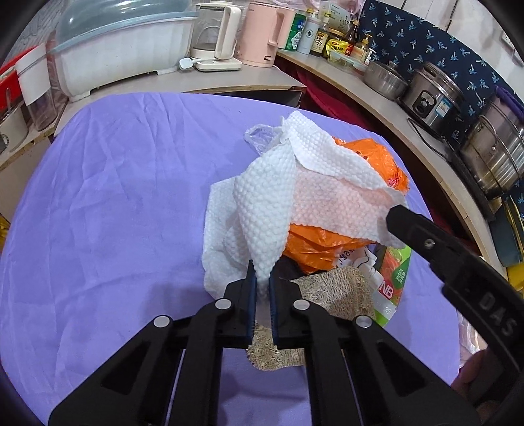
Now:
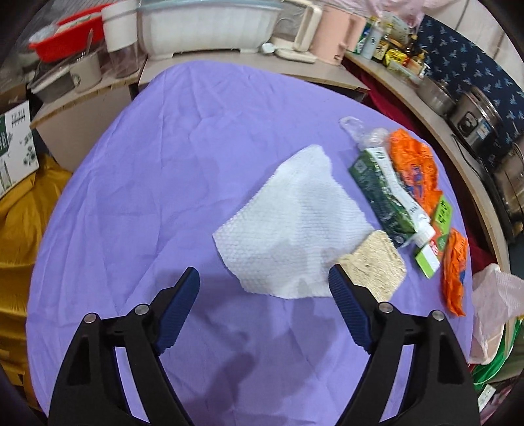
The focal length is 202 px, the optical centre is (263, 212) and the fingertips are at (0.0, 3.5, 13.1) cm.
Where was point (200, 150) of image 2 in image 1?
[77, 224]
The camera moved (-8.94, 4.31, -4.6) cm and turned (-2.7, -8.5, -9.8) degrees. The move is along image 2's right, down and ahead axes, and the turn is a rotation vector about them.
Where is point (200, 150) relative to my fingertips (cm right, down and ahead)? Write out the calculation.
Same point in image 1: (77, 224)
Lens distortion: too large to triangulate
Depth ≈ 20.4 cm
Right of the camera ≈ -6.8 cm
Down from the camera ≈ -6.7 cm
From the fingertips = (right, down, depth) − fingertips = (-6.8, -6.7, 20.4) − (0.0, 3.5, 13.1) = (-6.8, -10.2, 7.3) cm
Between the fingers? no
